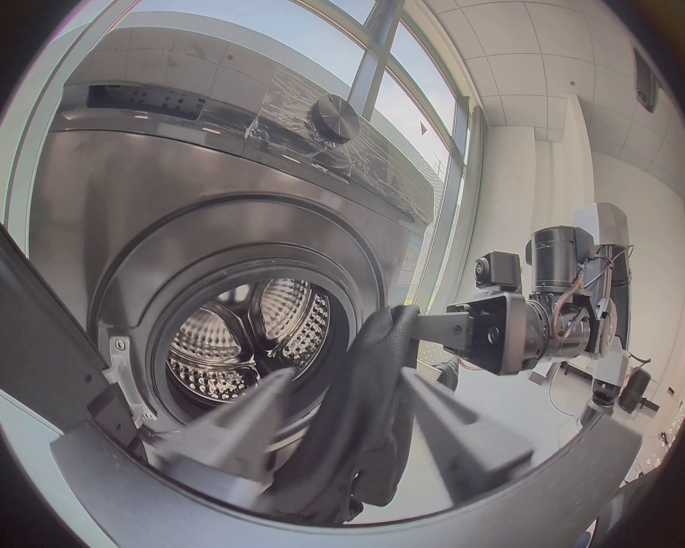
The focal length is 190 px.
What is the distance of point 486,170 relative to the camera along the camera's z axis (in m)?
1.853

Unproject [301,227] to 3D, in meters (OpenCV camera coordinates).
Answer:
(-0.047, -0.052, 0.206)

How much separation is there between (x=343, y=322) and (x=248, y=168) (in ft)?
0.868

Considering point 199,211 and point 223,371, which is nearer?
point 199,211

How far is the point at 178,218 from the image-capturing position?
123 millimetres

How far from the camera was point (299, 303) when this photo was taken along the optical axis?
0.595 m

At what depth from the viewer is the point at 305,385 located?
359mm

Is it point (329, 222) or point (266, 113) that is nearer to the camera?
point (266, 113)

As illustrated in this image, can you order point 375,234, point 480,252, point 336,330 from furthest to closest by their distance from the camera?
1. point 480,252
2. point 336,330
3. point 375,234

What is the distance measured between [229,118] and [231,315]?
45.6cm

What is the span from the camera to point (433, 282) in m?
2.056

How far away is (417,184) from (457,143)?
233.1 cm

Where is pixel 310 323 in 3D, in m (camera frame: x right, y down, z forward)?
(-0.101, 0.156, 0.568)

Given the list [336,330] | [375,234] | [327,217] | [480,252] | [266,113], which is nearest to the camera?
[266,113]

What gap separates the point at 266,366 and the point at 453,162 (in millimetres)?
2505

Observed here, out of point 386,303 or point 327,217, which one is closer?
point 327,217

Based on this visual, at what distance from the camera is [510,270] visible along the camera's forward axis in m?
0.120

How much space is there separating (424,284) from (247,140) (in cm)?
213.6

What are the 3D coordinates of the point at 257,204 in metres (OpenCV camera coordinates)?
(-0.084, -0.068, 0.166)

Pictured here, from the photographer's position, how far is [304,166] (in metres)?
0.172

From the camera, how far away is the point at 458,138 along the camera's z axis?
1.698 metres

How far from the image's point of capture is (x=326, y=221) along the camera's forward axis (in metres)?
0.220

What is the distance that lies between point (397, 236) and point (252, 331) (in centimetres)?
46.7
